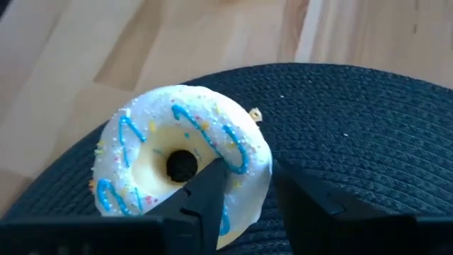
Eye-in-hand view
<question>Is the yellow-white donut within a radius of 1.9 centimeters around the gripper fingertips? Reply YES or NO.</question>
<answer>NO.</answer>
